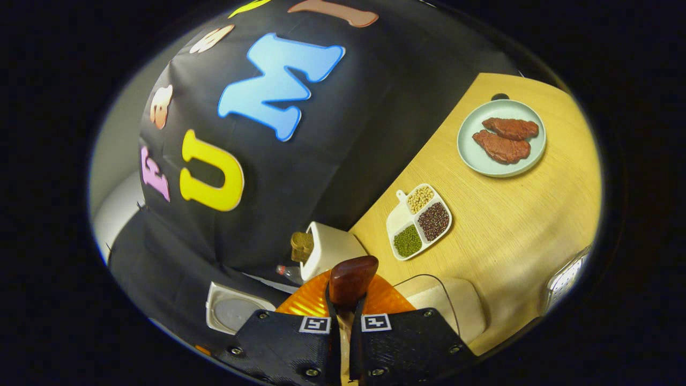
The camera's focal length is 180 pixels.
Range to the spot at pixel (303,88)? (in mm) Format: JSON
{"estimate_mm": 353}
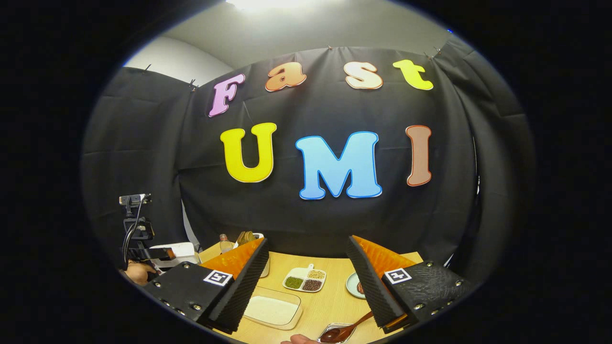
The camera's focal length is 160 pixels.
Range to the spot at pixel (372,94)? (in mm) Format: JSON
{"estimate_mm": 574}
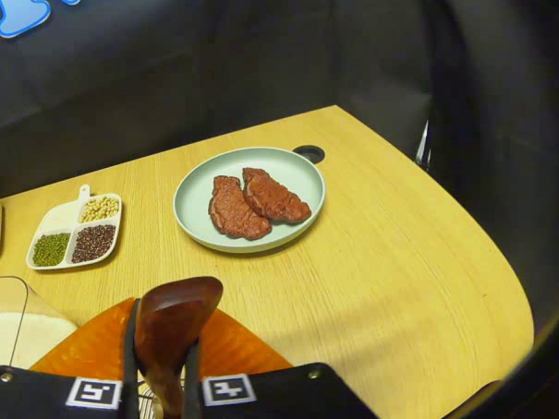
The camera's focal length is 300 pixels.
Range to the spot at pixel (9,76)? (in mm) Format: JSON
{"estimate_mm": 302}
